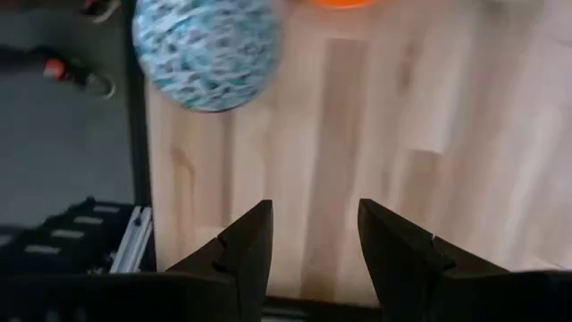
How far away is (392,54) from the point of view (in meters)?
0.281

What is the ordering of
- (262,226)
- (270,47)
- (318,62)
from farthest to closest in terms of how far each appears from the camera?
(318,62)
(270,47)
(262,226)

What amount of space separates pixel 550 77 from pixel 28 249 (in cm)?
65.4

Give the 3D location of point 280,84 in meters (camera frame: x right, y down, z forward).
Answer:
(-0.011, -0.079, 0.297)

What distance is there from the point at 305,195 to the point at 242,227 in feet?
0.816

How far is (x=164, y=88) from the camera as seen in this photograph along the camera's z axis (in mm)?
251

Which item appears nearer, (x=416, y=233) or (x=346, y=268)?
(x=416, y=233)

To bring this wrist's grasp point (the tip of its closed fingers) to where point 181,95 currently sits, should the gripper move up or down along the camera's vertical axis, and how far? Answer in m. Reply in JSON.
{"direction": "up", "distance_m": 0.077}

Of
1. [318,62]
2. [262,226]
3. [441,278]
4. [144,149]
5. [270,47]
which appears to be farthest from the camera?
[144,149]

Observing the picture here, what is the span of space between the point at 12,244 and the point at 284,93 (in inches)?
17.37

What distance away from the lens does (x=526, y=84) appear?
0.917 feet

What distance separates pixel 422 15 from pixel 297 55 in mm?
123

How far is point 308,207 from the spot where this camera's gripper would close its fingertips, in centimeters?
22.4

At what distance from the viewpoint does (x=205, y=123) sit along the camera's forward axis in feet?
1.031

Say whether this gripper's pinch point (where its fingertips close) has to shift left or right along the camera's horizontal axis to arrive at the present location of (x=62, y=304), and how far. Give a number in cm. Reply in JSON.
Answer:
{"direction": "left", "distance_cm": 3.9}

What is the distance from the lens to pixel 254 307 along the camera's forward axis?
75 mm

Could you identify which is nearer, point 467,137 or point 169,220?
point 467,137

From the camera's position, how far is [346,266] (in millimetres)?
346

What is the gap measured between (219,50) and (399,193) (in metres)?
0.233

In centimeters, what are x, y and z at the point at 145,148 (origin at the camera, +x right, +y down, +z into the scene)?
(-16.5, -1.5, 32.7)

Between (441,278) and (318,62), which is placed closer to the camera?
(441,278)

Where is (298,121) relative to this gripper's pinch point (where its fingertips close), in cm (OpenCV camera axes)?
(-0.2, -6.1, 19.6)

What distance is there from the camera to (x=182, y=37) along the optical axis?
0.239 metres

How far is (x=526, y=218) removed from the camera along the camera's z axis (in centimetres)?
31.4

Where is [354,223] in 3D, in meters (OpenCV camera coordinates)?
(0.073, 0.070, 0.331)

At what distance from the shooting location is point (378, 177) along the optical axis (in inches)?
12.41

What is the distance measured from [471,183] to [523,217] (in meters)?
0.072
